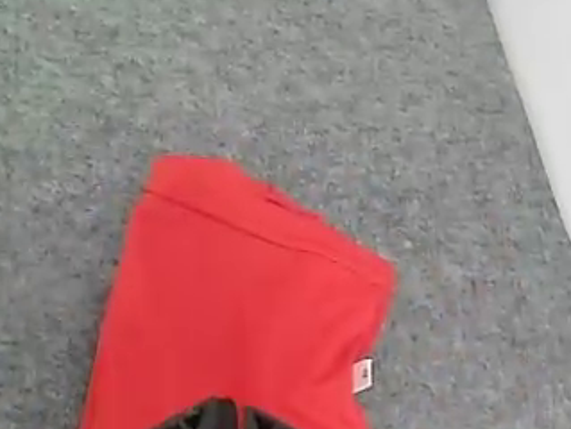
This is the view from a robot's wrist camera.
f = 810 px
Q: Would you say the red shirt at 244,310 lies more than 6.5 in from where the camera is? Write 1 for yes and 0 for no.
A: 1
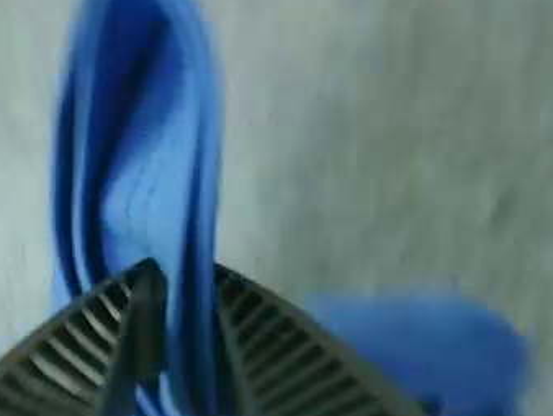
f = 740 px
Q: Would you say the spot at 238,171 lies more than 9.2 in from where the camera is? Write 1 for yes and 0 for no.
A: 1
